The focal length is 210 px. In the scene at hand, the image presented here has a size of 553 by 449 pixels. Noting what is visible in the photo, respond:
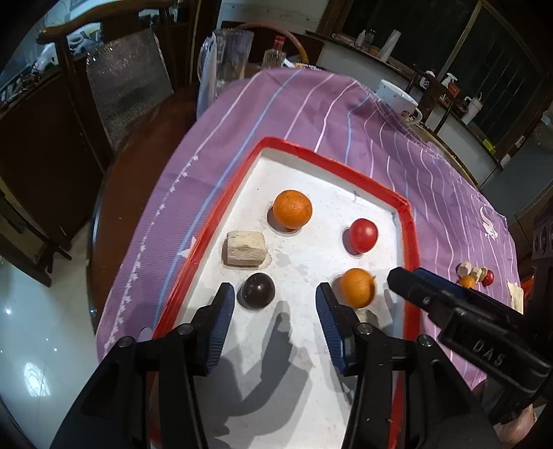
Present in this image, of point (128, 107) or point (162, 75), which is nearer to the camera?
point (128, 107)

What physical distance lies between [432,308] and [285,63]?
2.152 feet

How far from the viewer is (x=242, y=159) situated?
230 millimetres

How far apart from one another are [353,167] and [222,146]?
0.555ft

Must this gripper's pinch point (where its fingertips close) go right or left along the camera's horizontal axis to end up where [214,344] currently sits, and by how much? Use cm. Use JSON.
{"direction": "left", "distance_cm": 2.5}

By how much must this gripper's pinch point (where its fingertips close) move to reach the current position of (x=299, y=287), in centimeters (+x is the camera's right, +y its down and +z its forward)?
(2.1, 1.2, 4.5)

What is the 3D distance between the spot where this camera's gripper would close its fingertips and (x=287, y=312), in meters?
0.045

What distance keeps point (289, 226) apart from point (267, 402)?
0.150 m

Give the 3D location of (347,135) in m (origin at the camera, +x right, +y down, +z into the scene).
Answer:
(0.109, -0.147, 0.285)

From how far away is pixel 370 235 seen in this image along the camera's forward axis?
190 mm

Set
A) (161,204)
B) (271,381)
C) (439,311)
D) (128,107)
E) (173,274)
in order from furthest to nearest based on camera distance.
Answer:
(128,107)
(161,204)
(173,274)
(271,381)
(439,311)

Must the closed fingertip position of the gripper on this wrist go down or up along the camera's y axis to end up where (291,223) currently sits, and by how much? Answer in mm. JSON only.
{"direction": "up", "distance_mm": 43}

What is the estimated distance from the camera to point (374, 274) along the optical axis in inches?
7.91

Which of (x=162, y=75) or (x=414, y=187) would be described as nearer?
(x=414, y=187)

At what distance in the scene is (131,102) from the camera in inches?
14.07

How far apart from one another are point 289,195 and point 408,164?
0.314m

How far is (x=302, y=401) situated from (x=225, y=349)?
0.247 ft

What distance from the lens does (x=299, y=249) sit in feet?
0.636

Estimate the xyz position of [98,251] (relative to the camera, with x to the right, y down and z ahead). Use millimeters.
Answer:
(-191, 21, 170)

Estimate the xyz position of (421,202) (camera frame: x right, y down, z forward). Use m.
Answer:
(0.240, -0.049, 0.289)

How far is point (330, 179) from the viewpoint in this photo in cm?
24.6

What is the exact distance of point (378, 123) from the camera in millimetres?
373

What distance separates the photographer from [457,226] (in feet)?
0.988

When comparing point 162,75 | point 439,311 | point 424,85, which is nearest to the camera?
point 439,311

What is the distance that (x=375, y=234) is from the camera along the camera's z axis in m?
0.192

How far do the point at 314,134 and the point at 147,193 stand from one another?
0.735ft

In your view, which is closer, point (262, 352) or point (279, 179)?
point (262, 352)
